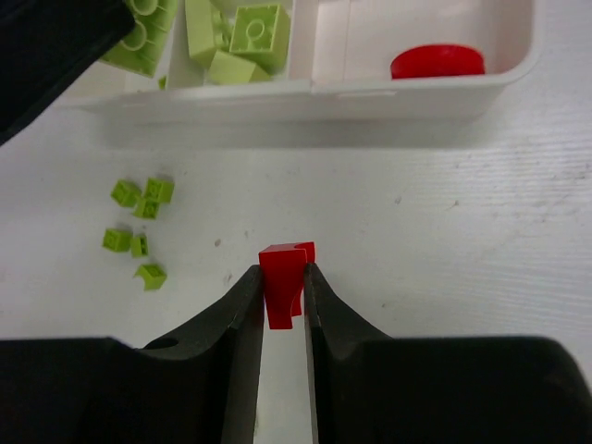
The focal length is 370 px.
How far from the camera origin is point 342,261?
23.0 cm

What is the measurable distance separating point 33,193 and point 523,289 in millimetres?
405

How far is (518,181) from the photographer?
0.196m

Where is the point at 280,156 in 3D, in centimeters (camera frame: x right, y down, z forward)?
(-1.2, -4.6, 24.9)

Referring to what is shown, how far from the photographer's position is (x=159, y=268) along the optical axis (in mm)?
280

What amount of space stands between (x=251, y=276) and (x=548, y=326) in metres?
0.162

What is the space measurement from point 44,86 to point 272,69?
14.9 centimetres

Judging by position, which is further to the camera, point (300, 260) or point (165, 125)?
point (165, 125)

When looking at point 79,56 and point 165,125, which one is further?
point 165,125

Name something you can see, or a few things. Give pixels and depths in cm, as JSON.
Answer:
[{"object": "red lego", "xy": [282, 282], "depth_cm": 14.4}, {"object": "red disc", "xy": [437, 61], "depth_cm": 18.5}, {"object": "tray", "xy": [416, 92], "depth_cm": 16.6}]

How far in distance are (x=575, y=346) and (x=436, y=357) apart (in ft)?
0.667

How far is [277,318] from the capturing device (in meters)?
0.147

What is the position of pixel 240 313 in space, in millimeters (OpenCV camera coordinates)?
(-14, 22, 93)

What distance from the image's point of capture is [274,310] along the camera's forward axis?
14.6cm

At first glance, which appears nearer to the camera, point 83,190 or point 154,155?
point 154,155

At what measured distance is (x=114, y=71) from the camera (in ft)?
0.956

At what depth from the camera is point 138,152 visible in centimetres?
29.7

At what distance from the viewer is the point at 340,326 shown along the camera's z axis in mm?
83
